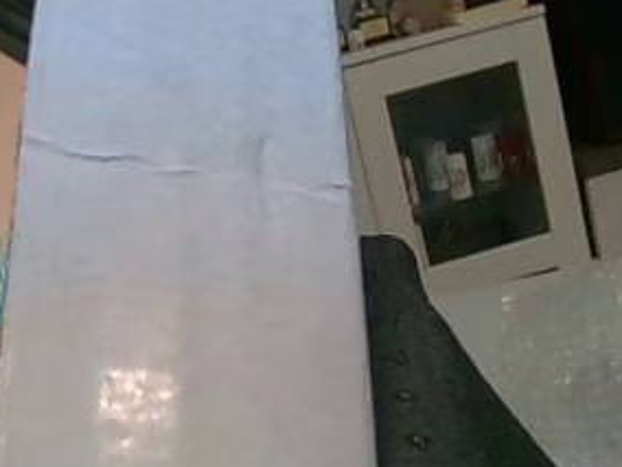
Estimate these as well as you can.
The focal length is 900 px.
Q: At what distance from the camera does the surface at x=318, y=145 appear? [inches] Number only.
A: 2.5
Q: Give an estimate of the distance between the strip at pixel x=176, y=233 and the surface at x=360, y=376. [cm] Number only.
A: 1.6
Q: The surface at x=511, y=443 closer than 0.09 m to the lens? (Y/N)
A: Y
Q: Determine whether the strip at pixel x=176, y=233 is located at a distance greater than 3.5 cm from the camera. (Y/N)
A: Y
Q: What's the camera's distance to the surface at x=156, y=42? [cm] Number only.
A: 6.2
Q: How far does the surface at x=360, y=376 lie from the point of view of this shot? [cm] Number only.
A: 6.2
